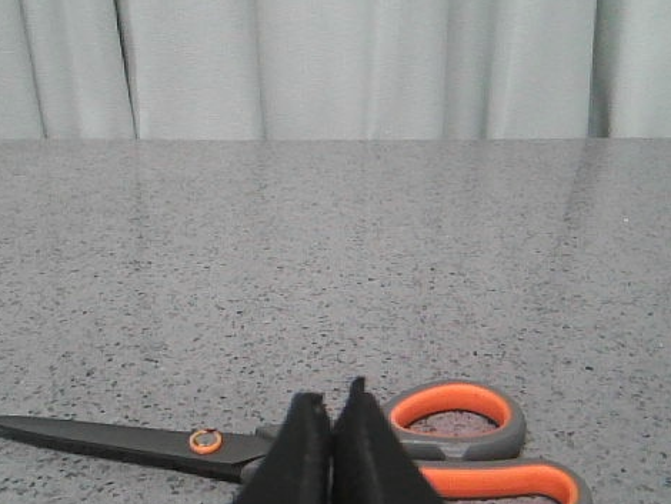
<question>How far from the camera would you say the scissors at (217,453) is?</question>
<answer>~229 mm.</answer>
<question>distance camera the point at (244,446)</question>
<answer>~233 mm.</answer>
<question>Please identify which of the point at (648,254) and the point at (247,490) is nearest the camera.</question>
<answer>The point at (247,490).</answer>
